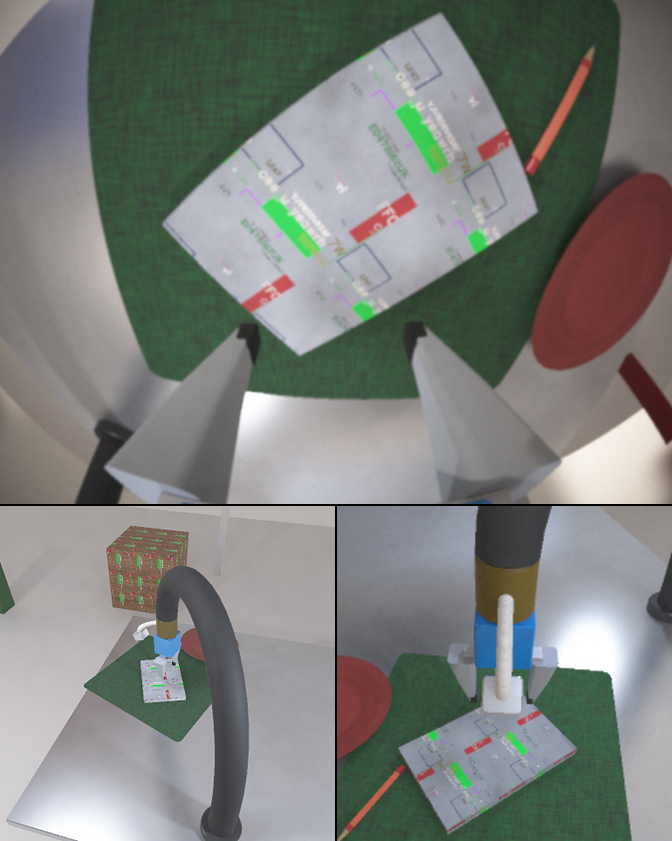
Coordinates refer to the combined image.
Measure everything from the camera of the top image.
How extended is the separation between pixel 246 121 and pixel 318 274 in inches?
3.81

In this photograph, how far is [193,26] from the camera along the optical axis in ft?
0.38

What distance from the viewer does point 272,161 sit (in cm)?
14.6

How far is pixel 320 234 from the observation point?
16.6 centimetres

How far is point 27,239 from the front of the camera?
0.550 feet

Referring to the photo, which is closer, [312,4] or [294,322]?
[312,4]

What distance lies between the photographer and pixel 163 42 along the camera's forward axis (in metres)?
0.12

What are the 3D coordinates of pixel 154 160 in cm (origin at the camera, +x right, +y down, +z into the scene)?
(-10.7, -5.4, 15.1)

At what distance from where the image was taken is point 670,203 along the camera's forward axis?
15.4 centimetres

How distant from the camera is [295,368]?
23.4 cm

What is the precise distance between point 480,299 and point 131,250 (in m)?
0.26

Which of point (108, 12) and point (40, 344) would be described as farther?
point (40, 344)

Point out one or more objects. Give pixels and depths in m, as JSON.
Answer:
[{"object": "book", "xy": [360, 191], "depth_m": 0.155}, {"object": "pencil", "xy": [560, 113], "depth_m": 0.136}, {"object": "plate", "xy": [607, 273], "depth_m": 0.200}]

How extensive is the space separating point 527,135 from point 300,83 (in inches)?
5.36

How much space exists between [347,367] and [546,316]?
173 mm

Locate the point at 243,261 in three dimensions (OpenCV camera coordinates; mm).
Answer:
(-54, 6, 173)

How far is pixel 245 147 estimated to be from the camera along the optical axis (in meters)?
0.14

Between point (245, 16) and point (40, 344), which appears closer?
point (245, 16)
